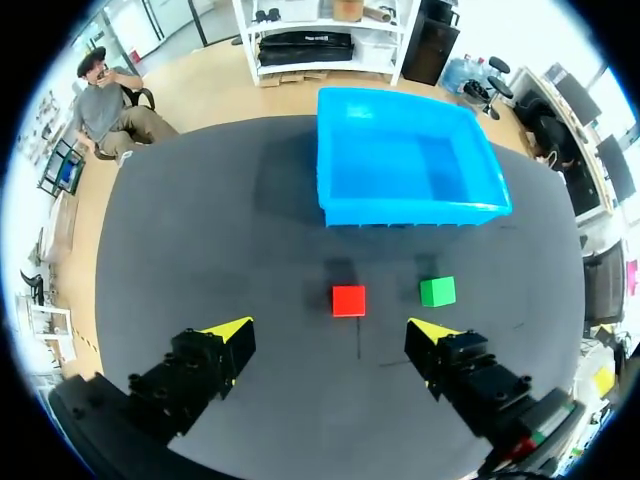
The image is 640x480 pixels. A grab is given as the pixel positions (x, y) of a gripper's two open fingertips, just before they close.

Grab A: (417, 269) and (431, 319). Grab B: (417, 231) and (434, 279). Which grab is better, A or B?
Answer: A

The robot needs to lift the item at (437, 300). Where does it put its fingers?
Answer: [[422, 273], [445, 309]]

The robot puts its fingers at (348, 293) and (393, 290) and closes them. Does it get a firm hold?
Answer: No

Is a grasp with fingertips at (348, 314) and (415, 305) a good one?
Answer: No

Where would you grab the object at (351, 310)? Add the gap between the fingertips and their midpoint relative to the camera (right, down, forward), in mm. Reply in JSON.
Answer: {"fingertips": [[322, 301], [370, 300]], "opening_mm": 50, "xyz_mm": [18, 59, 213]}

